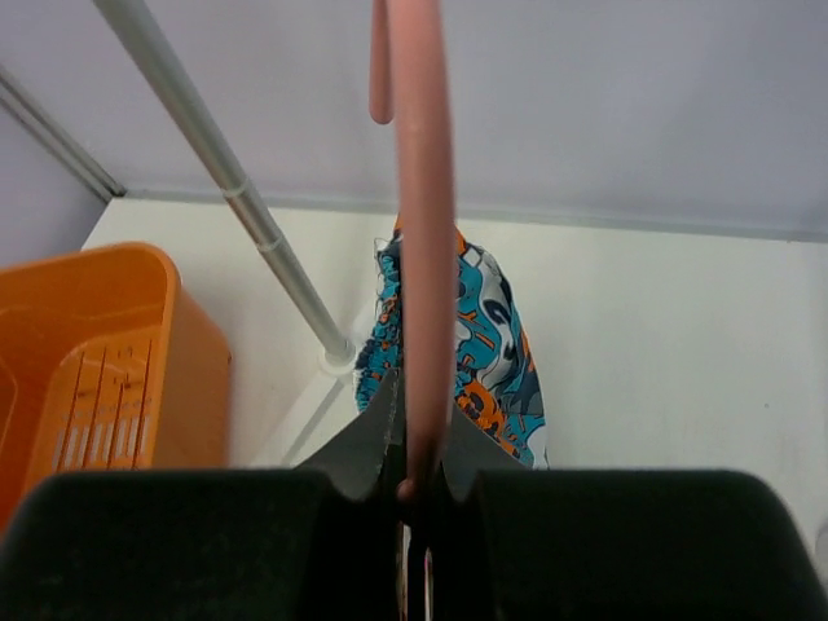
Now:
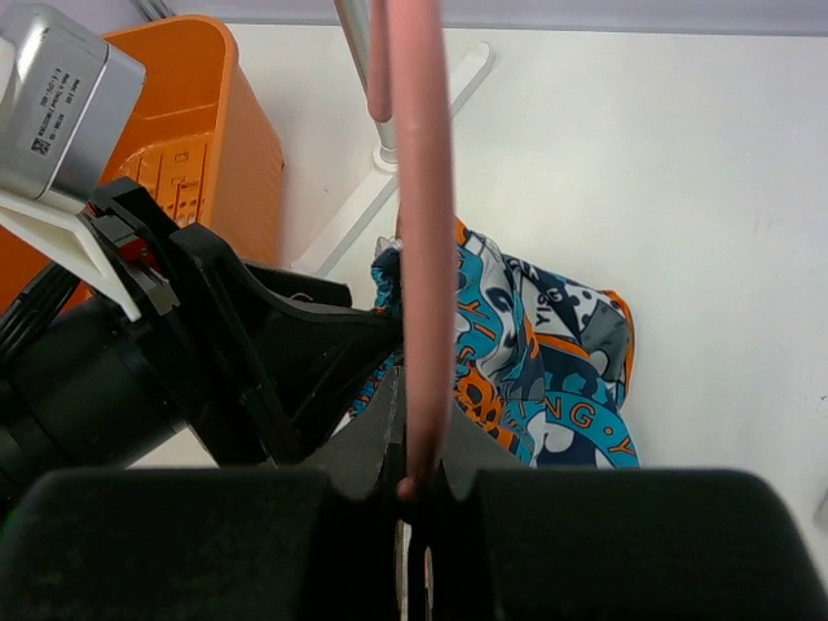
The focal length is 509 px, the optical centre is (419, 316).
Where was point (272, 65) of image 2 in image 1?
[218, 245]
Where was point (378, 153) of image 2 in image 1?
[323, 357]
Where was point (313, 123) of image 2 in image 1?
[259, 311]
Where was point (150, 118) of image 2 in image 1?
[92, 318]
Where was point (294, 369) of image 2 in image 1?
out of view
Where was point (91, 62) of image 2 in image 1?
moved
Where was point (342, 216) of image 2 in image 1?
[290, 421]
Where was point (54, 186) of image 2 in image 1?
moved
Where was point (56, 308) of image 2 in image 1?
moved
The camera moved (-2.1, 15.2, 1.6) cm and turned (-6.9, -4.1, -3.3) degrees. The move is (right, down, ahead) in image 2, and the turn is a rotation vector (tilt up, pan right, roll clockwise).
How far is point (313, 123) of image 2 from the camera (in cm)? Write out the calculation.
Same point in image 1: (259, 311)
Lens distortion: small
Without the rotation = (259, 311) rotated by (6.9, 4.1, 3.3) degrees = (299, 242)
Parallax in y = 242 − 123 = 119 px
Pixels from centre = 242 − 316 = -74 px
Depth = (focal length × move down − pixels from centre × move ahead) ÷ parallax = (509 × 15.2 − (-74) × 1.6) ÷ 119 = (7736.8 − (-118.4)) ÷ 119 = 7855.2 ÷ 119 = 66.0 cm
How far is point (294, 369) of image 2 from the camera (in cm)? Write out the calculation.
Same point in image 1: out of view, so can't triangulate
Estimated depth ≈ 18.9 cm
